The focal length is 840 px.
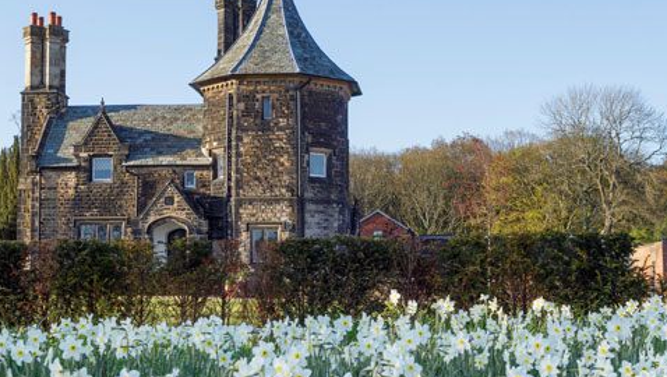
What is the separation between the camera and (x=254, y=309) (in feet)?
44.4

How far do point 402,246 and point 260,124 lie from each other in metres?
20.4

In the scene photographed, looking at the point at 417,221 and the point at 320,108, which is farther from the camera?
the point at 417,221

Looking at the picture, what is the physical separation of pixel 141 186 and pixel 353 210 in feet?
30.1

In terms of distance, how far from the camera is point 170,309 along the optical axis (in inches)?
552

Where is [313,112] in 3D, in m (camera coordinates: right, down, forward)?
(-0.80, -3.01, 33.35)

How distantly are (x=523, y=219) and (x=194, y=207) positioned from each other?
20993mm

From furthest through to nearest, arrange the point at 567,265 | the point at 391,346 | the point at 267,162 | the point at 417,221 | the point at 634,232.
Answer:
the point at 417,221 > the point at 634,232 > the point at 267,162 > the point at 567,265 > the point at 391,346

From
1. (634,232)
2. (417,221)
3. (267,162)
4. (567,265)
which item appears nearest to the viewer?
(567,265)

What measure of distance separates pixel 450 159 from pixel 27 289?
47.2 metres

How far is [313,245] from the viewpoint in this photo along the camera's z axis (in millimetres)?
13683

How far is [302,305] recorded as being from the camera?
13311 millimetres

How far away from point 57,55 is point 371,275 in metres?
29.7

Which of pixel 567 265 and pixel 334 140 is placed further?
pixel 334 140

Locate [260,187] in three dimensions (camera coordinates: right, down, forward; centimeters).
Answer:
(-283, -3, 3279)

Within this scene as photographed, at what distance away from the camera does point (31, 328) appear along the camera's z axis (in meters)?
6.11

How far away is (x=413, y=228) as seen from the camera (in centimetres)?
5663

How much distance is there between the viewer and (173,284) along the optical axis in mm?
13552

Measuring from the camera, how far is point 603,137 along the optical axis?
47.7m

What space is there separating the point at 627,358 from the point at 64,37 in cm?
3649

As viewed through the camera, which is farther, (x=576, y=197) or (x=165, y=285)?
(x=576, y=197)

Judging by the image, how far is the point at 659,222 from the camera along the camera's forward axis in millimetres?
46444

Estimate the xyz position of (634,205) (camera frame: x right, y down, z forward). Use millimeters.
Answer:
(16606, 965, 45968)
